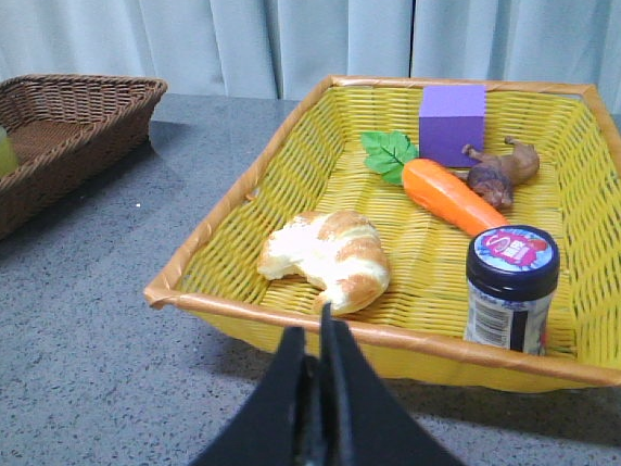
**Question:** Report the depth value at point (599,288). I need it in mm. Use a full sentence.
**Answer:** Looking through the camera, point (599,288) is about 353 millimetres away.

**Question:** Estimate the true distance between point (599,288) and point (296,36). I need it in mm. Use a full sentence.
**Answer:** The distance separating point (599,288) and point (296,36) is roughly 538 millimetres.

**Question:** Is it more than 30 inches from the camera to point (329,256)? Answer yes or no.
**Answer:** no

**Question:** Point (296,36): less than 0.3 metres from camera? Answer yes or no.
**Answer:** no

